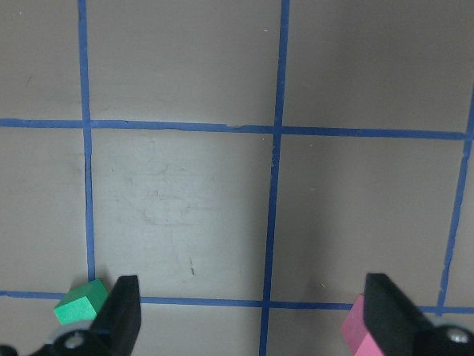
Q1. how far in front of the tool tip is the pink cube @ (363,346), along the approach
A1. 26.9 centimetres

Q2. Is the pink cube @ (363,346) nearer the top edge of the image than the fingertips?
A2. No

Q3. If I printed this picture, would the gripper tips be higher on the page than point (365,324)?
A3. Yes

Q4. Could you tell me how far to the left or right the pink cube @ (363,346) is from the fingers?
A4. 15.4 centimetres to the right

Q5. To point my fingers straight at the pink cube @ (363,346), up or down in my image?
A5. Down

